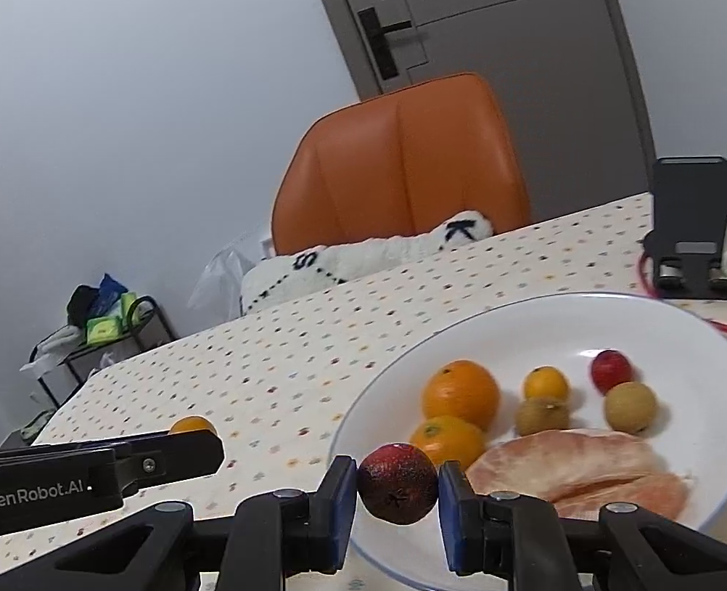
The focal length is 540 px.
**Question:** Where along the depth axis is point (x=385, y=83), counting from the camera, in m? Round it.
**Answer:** 1.61 meters.

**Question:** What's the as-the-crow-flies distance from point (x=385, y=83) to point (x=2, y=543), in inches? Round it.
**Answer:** 62 inches.

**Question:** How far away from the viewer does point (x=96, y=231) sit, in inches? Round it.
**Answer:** 75 inches.

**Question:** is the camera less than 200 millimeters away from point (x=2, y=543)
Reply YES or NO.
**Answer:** NO.

